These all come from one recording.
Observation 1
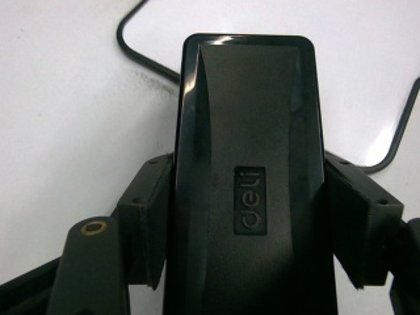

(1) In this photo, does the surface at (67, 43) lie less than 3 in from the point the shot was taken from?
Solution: No
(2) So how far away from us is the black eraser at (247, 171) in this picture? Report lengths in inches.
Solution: About 3.2 in
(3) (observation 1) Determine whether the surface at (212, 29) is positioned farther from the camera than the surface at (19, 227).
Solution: Yes
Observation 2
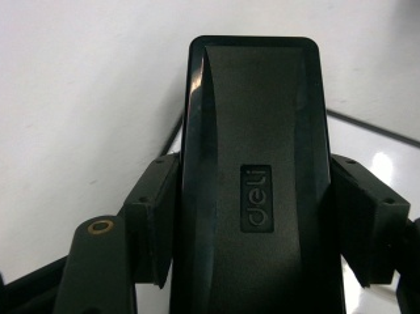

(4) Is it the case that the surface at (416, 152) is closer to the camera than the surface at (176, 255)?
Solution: No
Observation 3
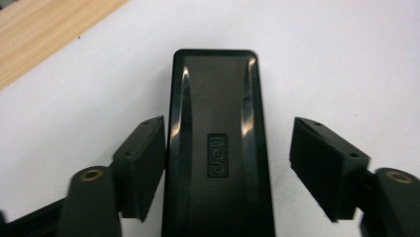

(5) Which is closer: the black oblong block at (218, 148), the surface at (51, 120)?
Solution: The black oblong block at (218, 148)
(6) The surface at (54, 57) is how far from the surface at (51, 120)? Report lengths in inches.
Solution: About 2.0 in
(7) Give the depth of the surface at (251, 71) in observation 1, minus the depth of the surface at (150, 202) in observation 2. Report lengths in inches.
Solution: 0.9 in
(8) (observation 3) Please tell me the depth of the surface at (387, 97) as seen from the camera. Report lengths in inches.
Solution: About 6.0 in
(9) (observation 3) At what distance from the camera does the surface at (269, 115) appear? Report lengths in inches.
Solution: About 5.7 in
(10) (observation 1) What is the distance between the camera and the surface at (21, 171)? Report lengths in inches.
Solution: About 5.4 in
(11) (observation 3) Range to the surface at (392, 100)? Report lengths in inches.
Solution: About 6.0 in
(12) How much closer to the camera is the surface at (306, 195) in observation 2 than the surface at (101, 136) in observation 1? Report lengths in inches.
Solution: 2.5 in
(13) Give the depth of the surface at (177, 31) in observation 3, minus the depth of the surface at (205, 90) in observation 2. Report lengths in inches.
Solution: 3.0 in
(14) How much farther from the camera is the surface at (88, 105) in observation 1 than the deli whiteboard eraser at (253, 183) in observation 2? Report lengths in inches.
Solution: 2.7 in
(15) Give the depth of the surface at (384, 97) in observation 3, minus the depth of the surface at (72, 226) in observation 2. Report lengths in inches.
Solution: 1.0 in
